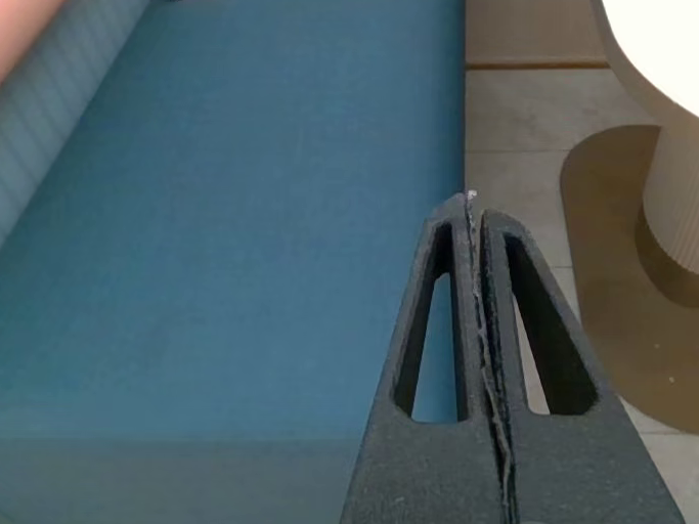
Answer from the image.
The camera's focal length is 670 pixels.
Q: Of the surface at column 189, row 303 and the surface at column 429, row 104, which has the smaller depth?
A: surface at column 189, row 303
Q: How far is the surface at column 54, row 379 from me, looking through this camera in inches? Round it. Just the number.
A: 26
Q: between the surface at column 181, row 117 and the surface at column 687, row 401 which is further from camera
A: surface at column 687, row 401
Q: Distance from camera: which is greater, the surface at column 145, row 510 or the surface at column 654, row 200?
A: surface at column 654, row 200
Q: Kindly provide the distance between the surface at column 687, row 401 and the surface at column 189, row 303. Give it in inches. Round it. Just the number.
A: 34
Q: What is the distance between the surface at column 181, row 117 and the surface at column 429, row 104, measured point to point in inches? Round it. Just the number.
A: 13
